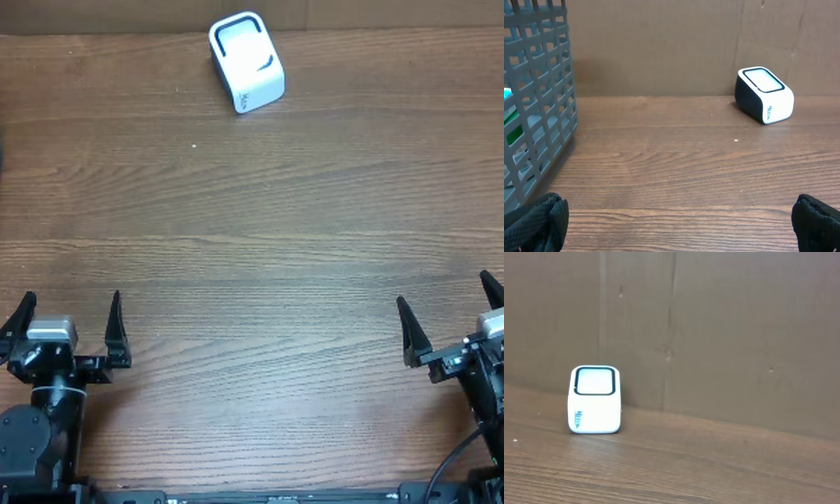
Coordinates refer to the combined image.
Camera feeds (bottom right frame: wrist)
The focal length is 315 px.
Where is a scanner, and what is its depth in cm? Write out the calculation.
Position in the image: (594, 399)
Edges: (567, 399), (621, 399)
Size in pixels = 621 - 567 = 54 px
True size: about 9.1 cm
Depth = focal length * true size / size in pixels = 315 * 9.1 / 54 = 53.1 cm
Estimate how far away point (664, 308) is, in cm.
58.1
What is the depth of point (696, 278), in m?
0.545
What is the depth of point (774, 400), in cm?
58.5
